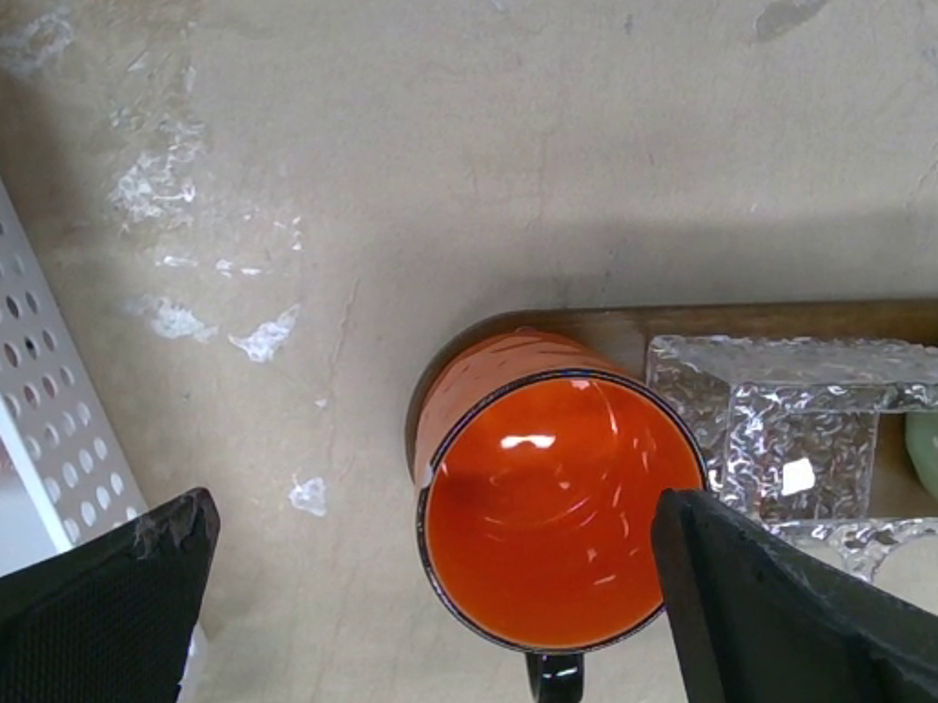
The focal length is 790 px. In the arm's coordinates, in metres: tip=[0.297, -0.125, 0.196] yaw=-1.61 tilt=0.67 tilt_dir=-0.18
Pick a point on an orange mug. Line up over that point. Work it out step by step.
Orange mug: pixel (552, 454)
Spot straight below the gripper: (429, 399)
Gap right in the image ≈ 0.050 m
Gap up in the image ≈ -0.031 m
Image right, in the arm's axes = (cos(yaw), sin(yaw)) = (cos(-1.61), sin(-1.61)) = (-0.039, -0.999)
Image up, in the arm's axes = (-sin(yaw), cos(yaw)) = (0.999, -0.039)
Move = gap right × image right + gap up × image up = 0.050 × (-0.039, -0.999) + (-0.031) × (0.999, -0.039) = (-0.033, -0.049) m
Goal = tip + move = (0.297, -0.125) + (-0.033, -0.049) = (0.264, -0.174) m
Distance to move = √((-0.033)² + (-0.049)²) = 0.059 m
Lined up before the move (within 0.02 m)? 0.059 ≥ 0.02, so no
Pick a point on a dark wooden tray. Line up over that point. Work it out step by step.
Dark wooden tray: pixel (922, 321)
Spot straight below the gripper: (429, 399)
Gap right in the image ≈ 0.205 m
Gap up in the image ≈ 0.020 m
Image right, in the arm's axes = (cos(yaw), sin(yaw)) = (cos(-1.61), sin(-1.61)) = (-0.039, -0.999)
Image up, in the arm's axes = (-sin(yaw), cos(yaw)) = (0.999, -0.039)
Move = gap right × image right + gap up × image up = 0.205 × (-0.039, -0.999) + 0.020 × (0.999, -0.039) = (0.012, -0.206) m
Goal = tip + move = (0.297, -0.125) + (0.012, -0.206) = (0.309, -0.331) m
Distance to move = √(0.012² + (-0.206)²) = 0.206 m
Lined up before the move (within 0.02 m)? 0.206 ≥ 0.02, so no
